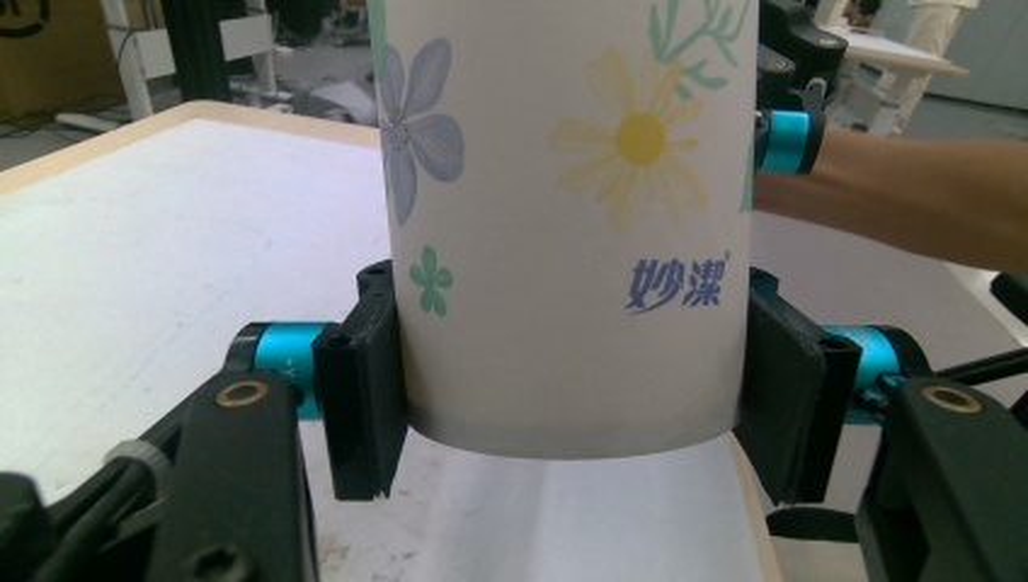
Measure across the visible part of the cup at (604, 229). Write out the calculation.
Physical span ≈ 5.6 cm
Edges: (389, 229), (747, 229)
Span in the image = 747 − 389 = 358 px
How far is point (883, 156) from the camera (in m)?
0.28
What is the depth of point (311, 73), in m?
3.02
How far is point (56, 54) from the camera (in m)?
1.91
